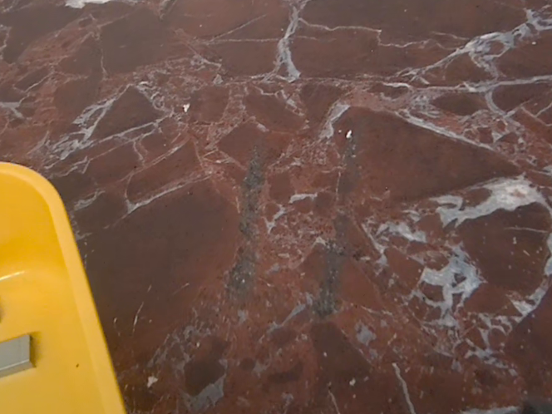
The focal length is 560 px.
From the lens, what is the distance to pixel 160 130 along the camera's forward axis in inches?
13.31

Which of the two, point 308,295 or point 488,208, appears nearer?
point 308,295

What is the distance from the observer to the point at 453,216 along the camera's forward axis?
28.8 centimetres

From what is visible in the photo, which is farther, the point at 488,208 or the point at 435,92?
the point at 435,92

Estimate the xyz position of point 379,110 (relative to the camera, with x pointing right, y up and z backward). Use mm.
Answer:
(59, 54, -332)

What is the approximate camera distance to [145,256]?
11.30 inches

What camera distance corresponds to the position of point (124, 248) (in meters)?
0.292

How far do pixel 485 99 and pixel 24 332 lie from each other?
0.889ft

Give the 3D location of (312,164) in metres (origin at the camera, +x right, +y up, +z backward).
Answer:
(0.019, 0.023, -0.313)

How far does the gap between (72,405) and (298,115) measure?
185 mm

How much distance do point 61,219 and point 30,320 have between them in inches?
2.88

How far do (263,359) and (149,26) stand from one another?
25.3cm

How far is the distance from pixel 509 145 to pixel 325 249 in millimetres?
115

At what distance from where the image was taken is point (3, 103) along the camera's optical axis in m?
0.364

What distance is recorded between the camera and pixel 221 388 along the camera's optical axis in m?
0.246

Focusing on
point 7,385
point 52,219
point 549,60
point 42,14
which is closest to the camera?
point 52,219

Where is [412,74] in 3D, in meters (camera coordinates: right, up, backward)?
(0.083, 0.078, -0.346)

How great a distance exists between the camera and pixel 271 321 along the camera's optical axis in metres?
0.262

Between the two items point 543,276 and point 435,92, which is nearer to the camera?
point 543,276

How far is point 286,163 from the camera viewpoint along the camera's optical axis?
31.5cm

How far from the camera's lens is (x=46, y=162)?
1.083 ft

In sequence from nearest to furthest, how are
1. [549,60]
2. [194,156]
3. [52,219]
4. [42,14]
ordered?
[52,219] < [194,156] < [549,60] < [42,14]

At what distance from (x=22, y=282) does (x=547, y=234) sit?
25.2 cm
